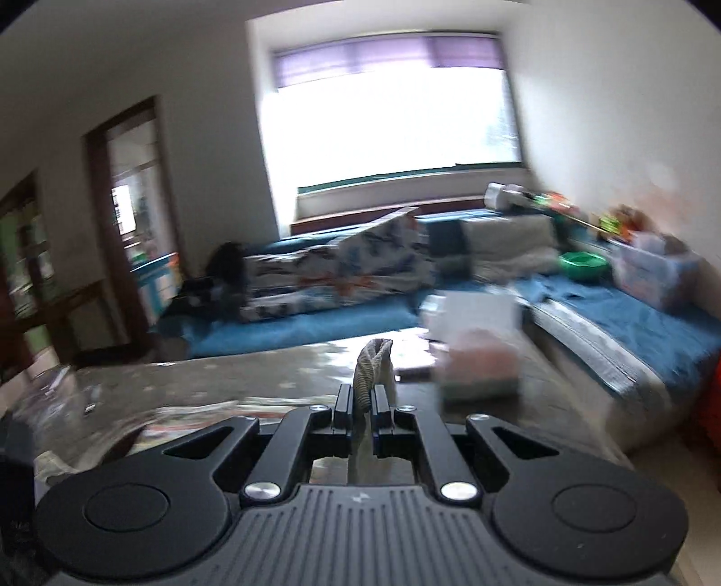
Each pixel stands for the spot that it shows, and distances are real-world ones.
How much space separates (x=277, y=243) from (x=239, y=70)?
1293 mm

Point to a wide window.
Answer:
(397, 122)

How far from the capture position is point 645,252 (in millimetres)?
1070

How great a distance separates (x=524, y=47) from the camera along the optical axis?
6.036ft

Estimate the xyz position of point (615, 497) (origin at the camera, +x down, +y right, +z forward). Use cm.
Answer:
(3.4, 4.8, 4.1)

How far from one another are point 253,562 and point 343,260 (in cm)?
196.3

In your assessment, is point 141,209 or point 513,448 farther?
point 141,209

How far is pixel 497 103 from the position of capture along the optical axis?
2431 millimetres

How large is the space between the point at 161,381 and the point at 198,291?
3.755 ft

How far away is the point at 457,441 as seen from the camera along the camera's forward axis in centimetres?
8.4

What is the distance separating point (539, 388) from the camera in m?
0.412

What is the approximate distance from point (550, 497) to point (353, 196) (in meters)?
2.782

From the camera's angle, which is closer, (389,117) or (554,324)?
(554,324)

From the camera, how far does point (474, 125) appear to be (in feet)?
8.284

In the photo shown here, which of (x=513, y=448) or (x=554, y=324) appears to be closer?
(x=513, y=448)

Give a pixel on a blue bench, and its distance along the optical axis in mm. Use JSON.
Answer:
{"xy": [316, 325], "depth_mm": 1657}

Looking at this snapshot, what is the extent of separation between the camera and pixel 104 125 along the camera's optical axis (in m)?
1.794

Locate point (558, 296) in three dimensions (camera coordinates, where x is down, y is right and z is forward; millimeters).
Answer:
(-78, 946, 1400)

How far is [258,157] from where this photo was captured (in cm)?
199.3
